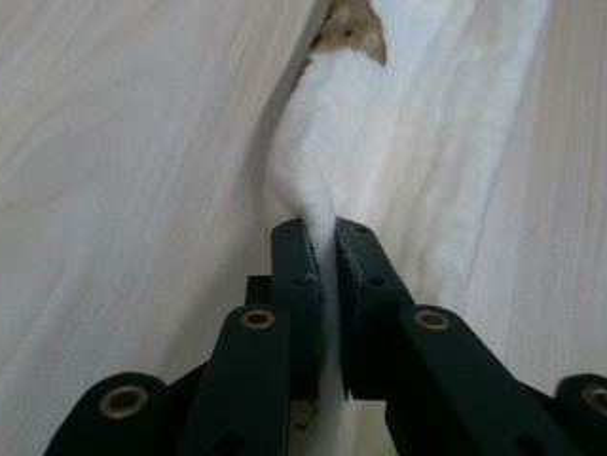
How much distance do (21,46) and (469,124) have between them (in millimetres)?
143

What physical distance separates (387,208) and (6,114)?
116 millimetres

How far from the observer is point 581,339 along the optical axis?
0.419ft

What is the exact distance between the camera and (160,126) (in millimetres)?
127

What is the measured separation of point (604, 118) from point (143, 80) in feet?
0.55

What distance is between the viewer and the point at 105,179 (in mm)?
118

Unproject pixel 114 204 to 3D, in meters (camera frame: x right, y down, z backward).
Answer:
(-0.055, -0.007, -0.116)

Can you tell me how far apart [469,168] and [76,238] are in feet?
0.36

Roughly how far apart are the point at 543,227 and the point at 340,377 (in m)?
0.09

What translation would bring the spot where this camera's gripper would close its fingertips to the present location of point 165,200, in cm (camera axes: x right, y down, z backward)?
(-4.4, -1.6, -0.5)

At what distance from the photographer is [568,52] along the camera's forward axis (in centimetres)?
16.9

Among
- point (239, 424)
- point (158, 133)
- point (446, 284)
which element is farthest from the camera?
point (158, 133)

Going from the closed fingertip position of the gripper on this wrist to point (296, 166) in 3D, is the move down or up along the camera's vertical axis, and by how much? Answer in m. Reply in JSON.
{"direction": "up", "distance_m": 0.022}

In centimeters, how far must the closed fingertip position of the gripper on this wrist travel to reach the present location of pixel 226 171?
3.9

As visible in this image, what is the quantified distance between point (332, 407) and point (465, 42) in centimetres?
13.3

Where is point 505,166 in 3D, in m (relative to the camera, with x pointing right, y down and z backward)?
(0.069, -0.021, -0.144)

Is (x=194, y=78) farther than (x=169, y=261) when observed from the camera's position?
Yes

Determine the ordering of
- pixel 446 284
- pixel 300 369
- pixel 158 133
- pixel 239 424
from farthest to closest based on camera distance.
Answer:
1. pixel 158 133
2. pixel 446 284
3. pixel 300 369
4. pixel 239 424

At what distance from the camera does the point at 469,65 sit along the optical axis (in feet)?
0.47

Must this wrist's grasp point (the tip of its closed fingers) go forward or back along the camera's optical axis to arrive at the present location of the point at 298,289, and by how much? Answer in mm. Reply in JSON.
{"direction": "back", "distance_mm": 37}

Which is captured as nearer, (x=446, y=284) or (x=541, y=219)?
(x=446, y=284)

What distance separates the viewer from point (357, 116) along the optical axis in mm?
113

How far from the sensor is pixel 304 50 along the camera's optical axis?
0.482 ft

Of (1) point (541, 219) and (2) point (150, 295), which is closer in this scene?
(2) point (150, 295)

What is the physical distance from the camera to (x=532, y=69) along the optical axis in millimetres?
162

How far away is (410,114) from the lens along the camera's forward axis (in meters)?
0.13

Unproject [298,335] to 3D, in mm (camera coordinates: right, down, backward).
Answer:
(-1, 20, -76)
